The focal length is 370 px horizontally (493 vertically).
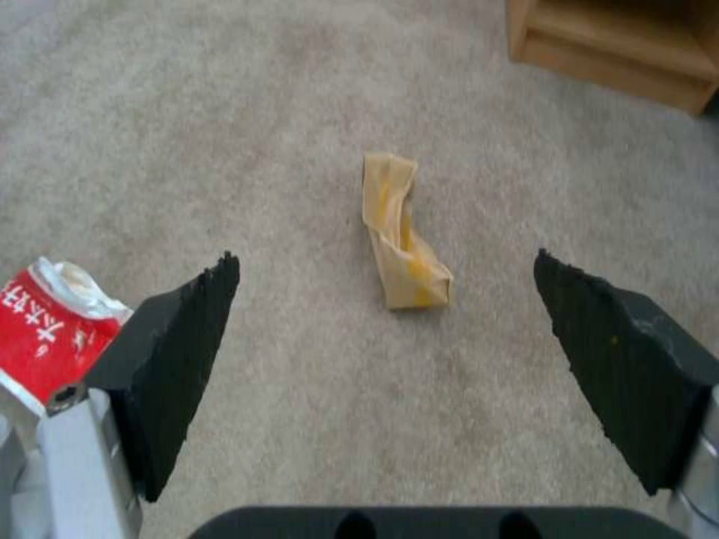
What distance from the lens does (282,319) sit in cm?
41.8

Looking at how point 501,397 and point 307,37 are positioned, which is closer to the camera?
point 501,397

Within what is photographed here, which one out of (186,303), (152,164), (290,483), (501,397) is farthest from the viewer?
(152,164)

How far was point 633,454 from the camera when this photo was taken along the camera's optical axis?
0.276 ft

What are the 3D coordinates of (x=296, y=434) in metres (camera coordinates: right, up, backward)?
(-0.065, -0.122, -0.356)

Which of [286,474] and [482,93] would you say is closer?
[286,474]

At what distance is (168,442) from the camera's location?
7.8 cm

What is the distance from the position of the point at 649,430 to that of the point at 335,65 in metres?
0.70

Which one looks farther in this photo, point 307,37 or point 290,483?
point 307,37

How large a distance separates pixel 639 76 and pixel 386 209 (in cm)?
66.7

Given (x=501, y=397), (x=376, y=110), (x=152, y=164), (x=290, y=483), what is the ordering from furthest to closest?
1. (x=376, y=110)
2. (x=152, y=164)
3. (x=501, y=397)
4. (x=290, y=483)

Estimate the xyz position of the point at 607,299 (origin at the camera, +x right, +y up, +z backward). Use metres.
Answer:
(0.062, -0.006, -0.092)

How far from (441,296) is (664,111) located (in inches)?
28.08

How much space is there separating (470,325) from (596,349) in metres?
0.36

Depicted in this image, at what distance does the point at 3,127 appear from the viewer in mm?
509

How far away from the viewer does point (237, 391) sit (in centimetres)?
37.0

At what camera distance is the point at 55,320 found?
1.169ft

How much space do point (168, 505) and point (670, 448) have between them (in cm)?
35.5

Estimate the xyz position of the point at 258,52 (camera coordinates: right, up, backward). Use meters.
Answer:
(-0.196, 0.304, -0.684)

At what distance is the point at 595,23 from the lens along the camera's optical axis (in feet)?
2.49

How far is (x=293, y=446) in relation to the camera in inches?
13.80

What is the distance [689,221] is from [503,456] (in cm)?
49.1

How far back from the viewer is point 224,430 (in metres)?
0.35
